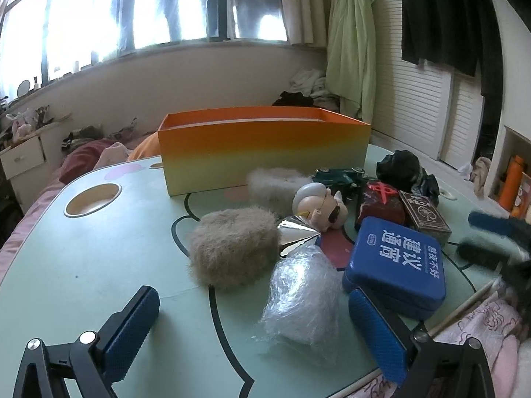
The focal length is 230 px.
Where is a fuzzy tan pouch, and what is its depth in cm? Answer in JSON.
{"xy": [233, 250], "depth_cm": 11.2}
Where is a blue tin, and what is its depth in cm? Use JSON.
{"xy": [396, 261], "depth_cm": 10.8}
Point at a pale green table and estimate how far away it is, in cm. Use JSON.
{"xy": [81, 272], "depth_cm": 12.8}
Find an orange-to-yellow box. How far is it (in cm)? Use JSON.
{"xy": [264, 152], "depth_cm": 21.2}
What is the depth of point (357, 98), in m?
1.037
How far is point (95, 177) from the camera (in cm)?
27.5
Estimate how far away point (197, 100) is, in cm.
127.8
